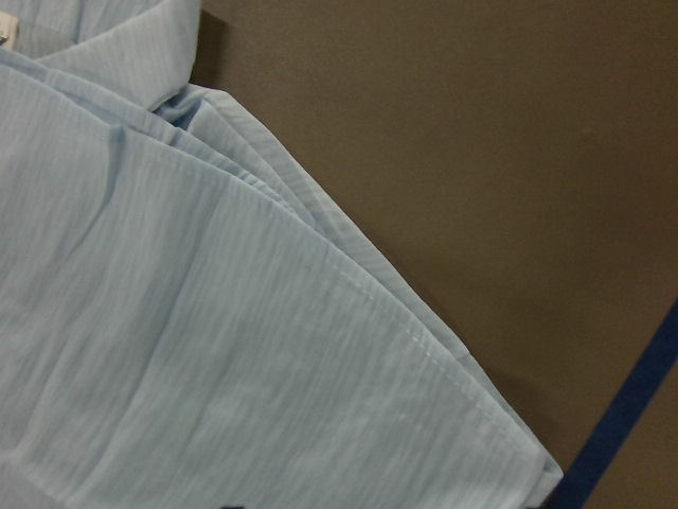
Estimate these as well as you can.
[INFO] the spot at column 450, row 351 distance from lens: 18.4 cm
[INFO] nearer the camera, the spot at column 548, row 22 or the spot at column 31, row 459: The spot at column 548, row 22
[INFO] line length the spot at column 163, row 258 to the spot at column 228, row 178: 4.4 cm
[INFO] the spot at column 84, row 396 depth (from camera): 21.7 cm
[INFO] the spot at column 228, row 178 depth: 20.4 cm
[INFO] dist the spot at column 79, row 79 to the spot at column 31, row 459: 17.5 cm
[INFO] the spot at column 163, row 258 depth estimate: 21.0 cm
